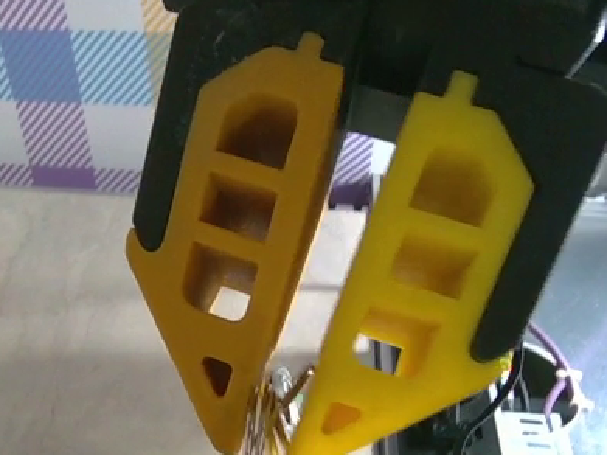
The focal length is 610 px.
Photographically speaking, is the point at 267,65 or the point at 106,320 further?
the point at 106,320

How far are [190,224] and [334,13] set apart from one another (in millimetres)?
38

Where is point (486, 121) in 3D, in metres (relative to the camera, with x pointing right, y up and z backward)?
(0.025, 0.014, -0.087)

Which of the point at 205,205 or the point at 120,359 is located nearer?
the point at 205,205

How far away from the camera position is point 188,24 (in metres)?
0.09

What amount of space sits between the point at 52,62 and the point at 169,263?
69.5 cm

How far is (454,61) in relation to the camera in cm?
8.8

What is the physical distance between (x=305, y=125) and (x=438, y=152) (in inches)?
0.76

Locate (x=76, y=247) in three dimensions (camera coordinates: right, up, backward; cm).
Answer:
(-23.6, -2.1, -61.4)

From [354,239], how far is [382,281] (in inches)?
22.23

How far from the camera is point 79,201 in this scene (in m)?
0.69

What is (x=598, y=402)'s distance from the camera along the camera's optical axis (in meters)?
0.49

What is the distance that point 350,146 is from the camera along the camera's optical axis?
0.74m

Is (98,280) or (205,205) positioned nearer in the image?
(205,205)

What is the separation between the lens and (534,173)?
87mm

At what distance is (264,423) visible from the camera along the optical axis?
0.09m

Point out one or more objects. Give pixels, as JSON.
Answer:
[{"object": "keyring", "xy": [264, 418]}]

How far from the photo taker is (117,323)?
20.81 inches
